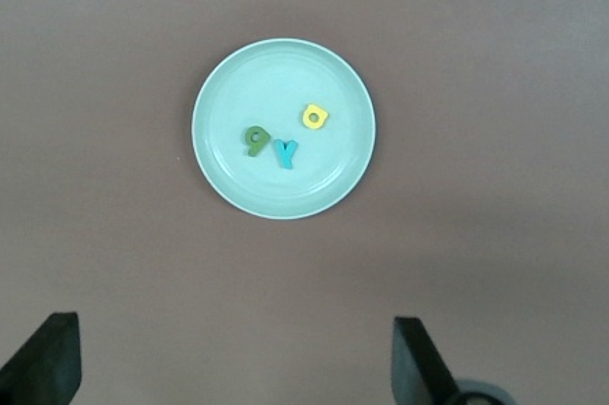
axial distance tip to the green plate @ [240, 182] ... 44 cm
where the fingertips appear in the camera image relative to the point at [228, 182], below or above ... below
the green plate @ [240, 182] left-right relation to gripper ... left
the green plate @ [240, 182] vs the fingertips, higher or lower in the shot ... higher
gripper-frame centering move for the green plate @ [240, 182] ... 3 cm left, then 5 cm down
